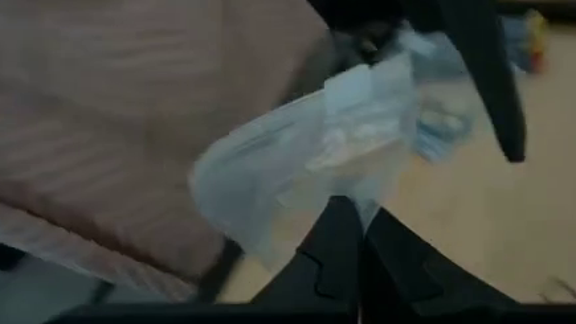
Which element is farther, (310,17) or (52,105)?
(310,17)

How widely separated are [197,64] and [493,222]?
912mm

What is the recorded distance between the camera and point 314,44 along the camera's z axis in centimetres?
144.5

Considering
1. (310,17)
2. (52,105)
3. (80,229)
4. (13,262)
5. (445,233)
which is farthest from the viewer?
(13,262)

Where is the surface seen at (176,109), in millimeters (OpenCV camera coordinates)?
(-291, -141, 1148)

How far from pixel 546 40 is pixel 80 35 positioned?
87.9 cm

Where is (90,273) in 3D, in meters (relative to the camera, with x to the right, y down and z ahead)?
(-0.468, 0.264, 1.061)

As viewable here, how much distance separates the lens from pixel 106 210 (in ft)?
3.466

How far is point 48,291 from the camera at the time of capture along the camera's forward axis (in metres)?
1.660

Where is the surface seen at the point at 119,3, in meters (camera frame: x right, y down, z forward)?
(-0.374, -0.356, 0.966)

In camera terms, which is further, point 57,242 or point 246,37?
point 246,37

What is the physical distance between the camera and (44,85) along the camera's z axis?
90.0 cm

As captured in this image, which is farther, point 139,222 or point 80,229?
point 139,222

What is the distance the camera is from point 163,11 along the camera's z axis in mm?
1045

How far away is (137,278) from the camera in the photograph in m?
1.150

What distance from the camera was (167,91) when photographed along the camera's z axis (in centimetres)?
111.3

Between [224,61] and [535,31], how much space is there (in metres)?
0.881

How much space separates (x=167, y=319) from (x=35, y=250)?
107.0 centimetres

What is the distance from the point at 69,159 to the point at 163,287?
45.6cm

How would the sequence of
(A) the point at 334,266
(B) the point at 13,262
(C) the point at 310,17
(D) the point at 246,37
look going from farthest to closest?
(B) the point at 13,262 → (C) the point at 310,17 → (D) the point at 246,37 → (A) the point at 334,266

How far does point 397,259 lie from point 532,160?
439 mm

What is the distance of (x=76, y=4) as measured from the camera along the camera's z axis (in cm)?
90.3

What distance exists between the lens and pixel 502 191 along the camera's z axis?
1.434ft
